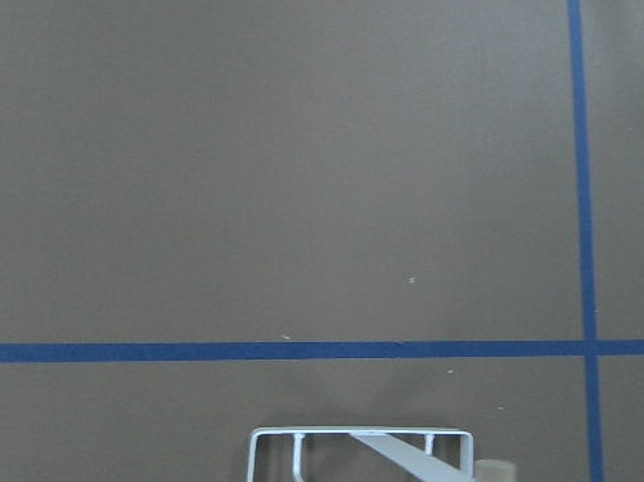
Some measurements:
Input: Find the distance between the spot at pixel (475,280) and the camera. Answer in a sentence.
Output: As far as I can tell, the spot at pixel (475,280) is 16.4 in from the camera.
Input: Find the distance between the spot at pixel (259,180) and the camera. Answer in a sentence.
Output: As far as I can tell, the spot at pixel (259,180) is 15.5 in from the camera.
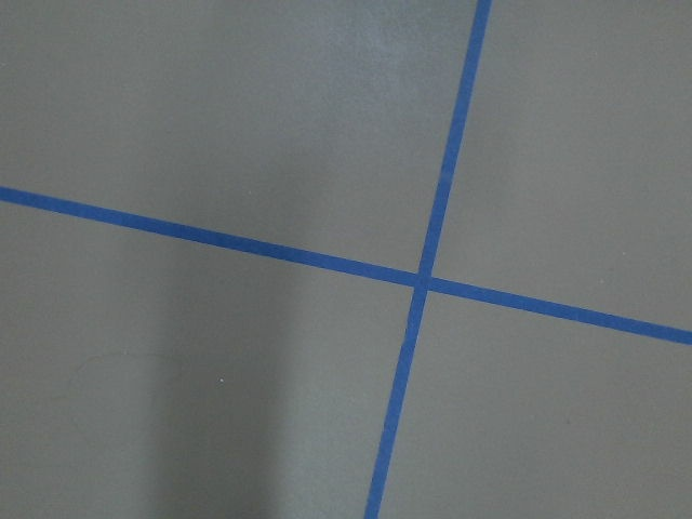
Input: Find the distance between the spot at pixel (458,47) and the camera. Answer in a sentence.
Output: As far as I can tell, the spot at pixel (458,47) is 14.3 in from the camera.
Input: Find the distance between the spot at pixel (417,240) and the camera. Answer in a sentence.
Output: As far as I can tell, the spot at pixel (417,240) is 14.3 in from the camera.
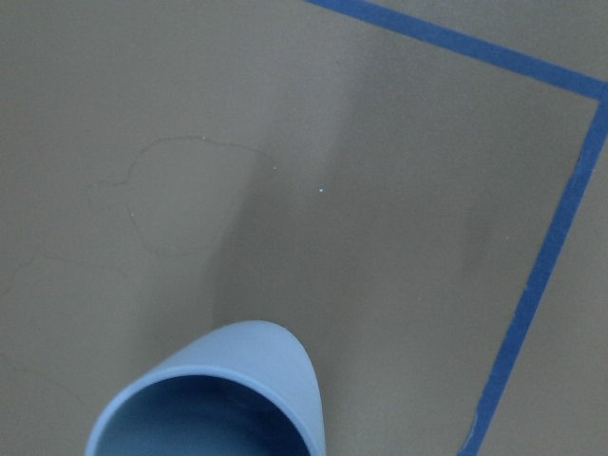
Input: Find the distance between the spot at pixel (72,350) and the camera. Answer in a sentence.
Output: As far as I can tell, the spot at pixel (72,350) is 10.1 in from the camera.
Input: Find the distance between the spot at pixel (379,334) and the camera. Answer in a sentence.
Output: As far as I can tell, the spot at pixel (379,334) is 9.7 in from the camera.
